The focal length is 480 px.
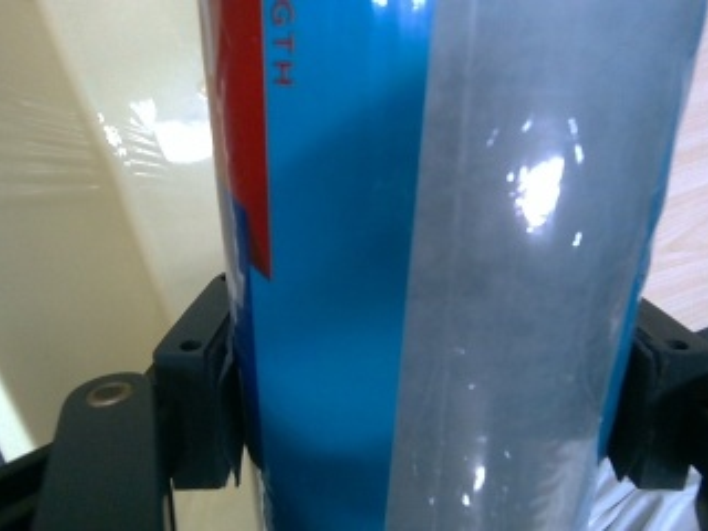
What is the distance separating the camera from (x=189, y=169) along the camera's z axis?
0.29 meters

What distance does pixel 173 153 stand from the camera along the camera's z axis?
0.935 ft

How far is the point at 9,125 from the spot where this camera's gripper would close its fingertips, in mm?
191

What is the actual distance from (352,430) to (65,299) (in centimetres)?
17.6

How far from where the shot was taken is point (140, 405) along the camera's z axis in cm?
6.3

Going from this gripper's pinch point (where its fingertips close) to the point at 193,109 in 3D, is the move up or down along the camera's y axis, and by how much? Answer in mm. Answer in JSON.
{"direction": "up", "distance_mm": 99}

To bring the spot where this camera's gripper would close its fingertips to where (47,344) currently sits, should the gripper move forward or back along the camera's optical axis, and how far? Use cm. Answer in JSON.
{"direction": "forward", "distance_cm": 6.3}

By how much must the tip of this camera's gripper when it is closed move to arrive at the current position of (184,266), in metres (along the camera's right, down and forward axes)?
(-0.115, -0.007, 0.183)

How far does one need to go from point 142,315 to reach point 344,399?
225 mm

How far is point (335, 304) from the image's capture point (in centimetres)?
6.2

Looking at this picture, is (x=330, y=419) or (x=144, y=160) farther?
(x=144, y=160)

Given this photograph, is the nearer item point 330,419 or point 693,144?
point 330,419

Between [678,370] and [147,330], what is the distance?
25.0 cm

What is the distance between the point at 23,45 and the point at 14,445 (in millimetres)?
193

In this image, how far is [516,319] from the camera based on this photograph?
62 millimetres

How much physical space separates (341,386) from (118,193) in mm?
261

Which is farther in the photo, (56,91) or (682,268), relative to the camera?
(682,268)

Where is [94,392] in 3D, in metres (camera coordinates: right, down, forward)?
(-0.036, 0.017, 0.066)

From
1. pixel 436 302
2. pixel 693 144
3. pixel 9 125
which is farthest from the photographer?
pixel 693 144

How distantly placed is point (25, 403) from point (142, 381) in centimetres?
11.8

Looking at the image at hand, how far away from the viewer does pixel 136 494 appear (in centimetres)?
5.1

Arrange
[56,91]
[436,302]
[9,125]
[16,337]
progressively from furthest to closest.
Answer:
[56,91] > [9,125] > [16,337] > [436,302]

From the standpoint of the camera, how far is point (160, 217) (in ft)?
0.95

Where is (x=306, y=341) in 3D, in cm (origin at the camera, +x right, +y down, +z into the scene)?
(-0.6, 1.0, 6.4)

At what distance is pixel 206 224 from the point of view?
0.29 metres

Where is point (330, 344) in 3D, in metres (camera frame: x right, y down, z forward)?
(-0.003, 0.010, 0.064)

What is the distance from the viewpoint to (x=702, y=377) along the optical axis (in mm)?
69
